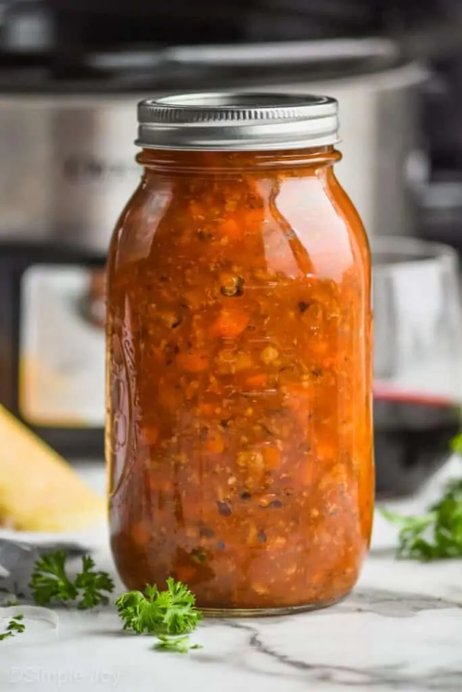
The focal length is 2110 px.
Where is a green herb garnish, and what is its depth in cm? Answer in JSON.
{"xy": [64, 586], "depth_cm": 76.1}
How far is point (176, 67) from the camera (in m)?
0.977
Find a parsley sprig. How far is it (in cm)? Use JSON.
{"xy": [162, 613], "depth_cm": 72.1}
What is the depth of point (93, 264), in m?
0.978
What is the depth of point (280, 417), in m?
0.731
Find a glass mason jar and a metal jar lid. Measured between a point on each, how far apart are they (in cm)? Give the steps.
Glass mason jar: at (239, 359), depth ≈ 72.6 cm
Metal jar lid: at (237, 121), depth ≈ 72.1 cm
Difference across the image ≈ 8.1 cm
Depth difference = 72.6 − 72.1 = 0.5 cm
Straight-line distance = √(difference across the image² + depth difference²) = √(8.1² + 0.5²) = 8.1 cm
